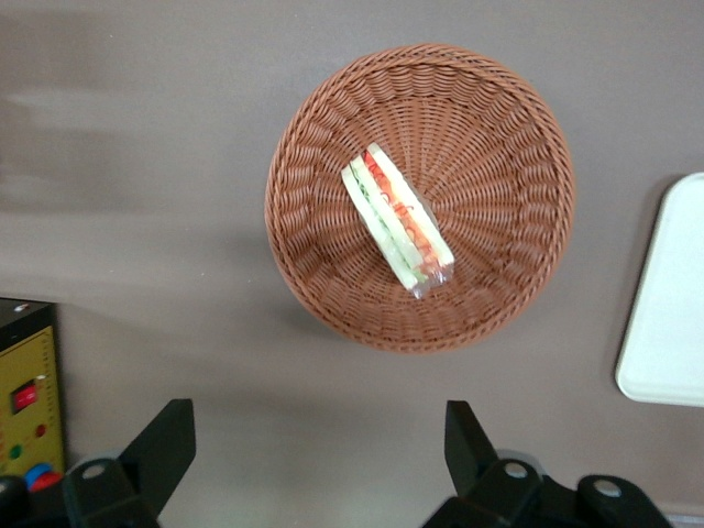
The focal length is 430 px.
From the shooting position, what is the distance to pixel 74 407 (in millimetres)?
527

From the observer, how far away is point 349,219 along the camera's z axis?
1.485 ft

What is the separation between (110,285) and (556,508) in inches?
20.08

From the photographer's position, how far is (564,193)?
399 mm

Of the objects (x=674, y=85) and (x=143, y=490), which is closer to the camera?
(x=143, y=490)

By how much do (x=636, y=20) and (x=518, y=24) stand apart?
0.113 m

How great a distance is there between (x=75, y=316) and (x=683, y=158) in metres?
0.696

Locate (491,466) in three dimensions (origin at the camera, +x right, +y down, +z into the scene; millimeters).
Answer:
(35, 50, 108)

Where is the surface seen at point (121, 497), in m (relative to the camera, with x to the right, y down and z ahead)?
(-0.051, 0.050, 0.093)

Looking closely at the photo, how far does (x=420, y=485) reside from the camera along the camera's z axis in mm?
552

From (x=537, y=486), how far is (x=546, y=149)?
1.192 ft

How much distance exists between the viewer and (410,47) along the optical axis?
36.9cm

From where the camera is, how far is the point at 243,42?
421mm

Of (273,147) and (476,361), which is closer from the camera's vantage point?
(273,147)

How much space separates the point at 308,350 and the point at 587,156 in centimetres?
37.3

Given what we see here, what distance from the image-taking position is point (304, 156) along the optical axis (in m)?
0.417

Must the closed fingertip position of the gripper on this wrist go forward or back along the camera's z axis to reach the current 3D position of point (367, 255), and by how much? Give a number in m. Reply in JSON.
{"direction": "forward", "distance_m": 0.298}

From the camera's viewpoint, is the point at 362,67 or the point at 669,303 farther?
the point at 669,303

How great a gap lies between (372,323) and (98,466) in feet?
1.172

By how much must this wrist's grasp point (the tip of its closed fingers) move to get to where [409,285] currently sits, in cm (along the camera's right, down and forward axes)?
(5.7, -4.0, 18.3)

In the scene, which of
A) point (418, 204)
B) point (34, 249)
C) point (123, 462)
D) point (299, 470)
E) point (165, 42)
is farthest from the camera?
point (299, 470)

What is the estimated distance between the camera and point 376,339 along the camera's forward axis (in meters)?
0.441

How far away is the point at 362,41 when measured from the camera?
42.0 cm

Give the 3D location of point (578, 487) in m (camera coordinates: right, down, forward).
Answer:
(0.052, 0.051, 0.098)

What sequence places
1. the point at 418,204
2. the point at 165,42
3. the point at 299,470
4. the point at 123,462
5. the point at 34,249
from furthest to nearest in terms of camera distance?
the point at 299,470 > the point at 34,249 > the point at 165,42 > the point at 418,204 > the point at 123,462

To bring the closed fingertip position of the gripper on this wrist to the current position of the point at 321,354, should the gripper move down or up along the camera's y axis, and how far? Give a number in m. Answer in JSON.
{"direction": "down", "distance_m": 0.048}

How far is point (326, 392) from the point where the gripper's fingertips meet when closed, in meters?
0.369
